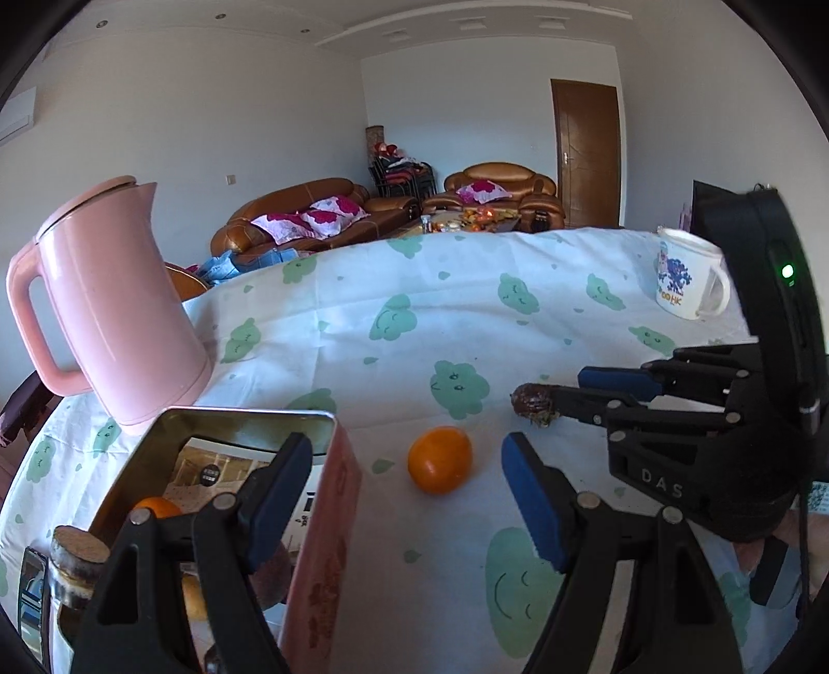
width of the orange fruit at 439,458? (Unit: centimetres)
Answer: About 3.6 centimetres, judging by the image.
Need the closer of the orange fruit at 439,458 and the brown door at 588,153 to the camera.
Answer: It looks like the orange fruit is nearer.
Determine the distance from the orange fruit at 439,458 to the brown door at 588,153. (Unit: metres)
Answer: 4.456 metres or so.
